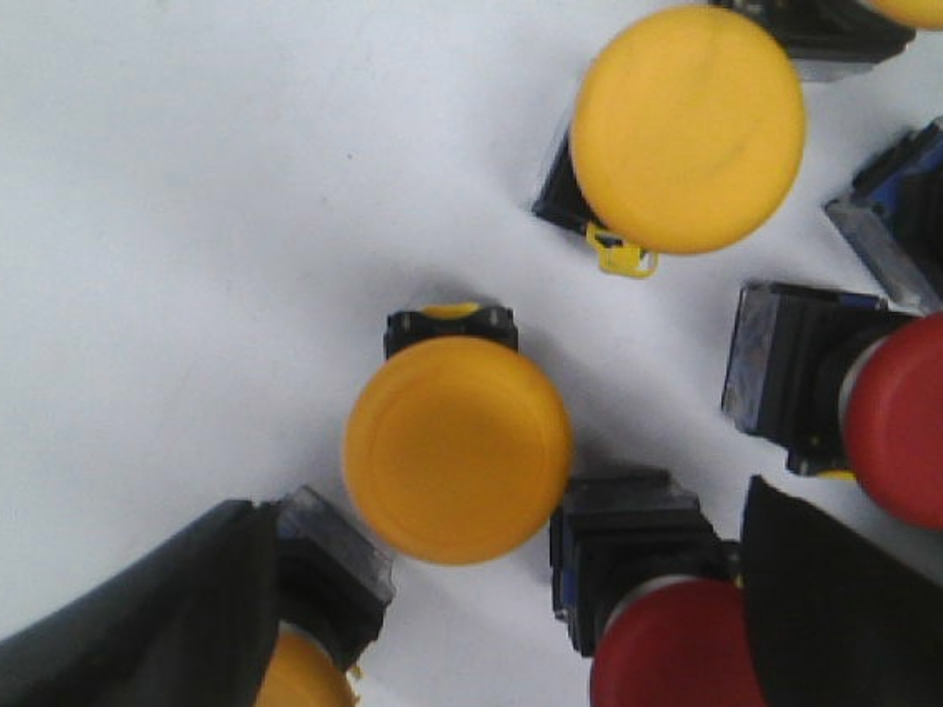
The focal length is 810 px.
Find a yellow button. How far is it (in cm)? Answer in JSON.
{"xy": [688, 124], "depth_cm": 13.0}
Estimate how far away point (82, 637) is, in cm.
7.5
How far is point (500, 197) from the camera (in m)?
0.20
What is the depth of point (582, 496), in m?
0.20
